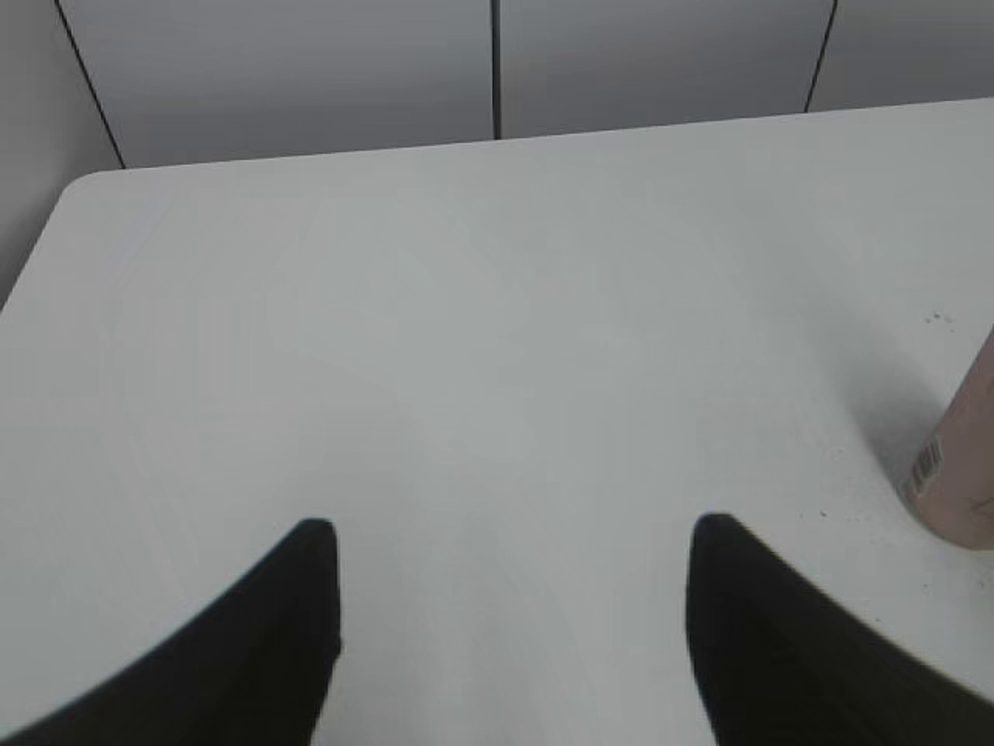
1. How far is the bottle from my fingertips?
A. 164 millimeters
B. 303 millimeters
B
